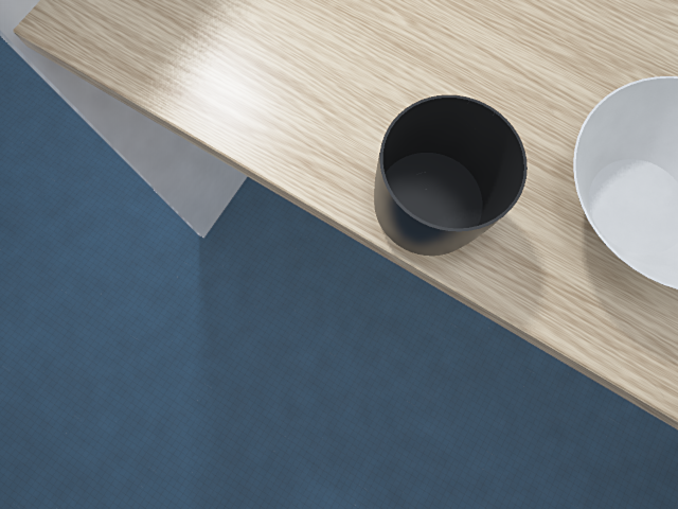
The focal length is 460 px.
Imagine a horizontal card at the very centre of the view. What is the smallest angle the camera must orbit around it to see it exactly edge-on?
about 76 deg
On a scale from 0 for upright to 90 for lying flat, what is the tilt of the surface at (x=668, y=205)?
about 90 deg
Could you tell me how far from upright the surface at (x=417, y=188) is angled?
about 90 deg
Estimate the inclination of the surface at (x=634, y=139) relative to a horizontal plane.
about 54 deg
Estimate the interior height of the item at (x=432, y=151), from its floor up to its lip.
about 104 millimeters
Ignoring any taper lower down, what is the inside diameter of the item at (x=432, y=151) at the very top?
about 126 millimeters
